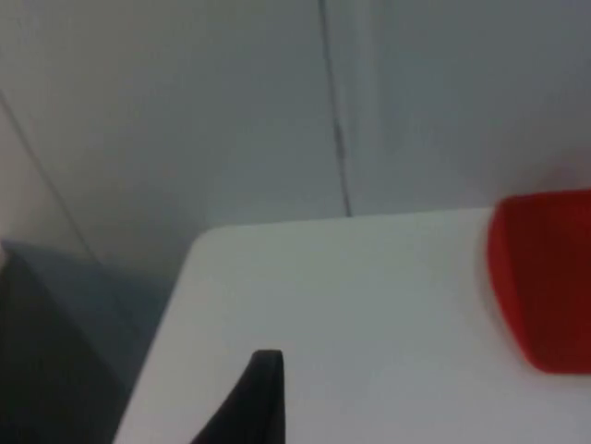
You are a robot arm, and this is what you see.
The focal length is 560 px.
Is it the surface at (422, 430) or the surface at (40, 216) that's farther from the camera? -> That's the surface at (40, 216).
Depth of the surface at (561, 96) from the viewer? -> It's 592 millimeters away.
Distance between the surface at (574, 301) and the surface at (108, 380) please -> I'd say 773 millimeters.
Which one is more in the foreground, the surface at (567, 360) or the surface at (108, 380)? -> The surface at (567, 360) is nearer.
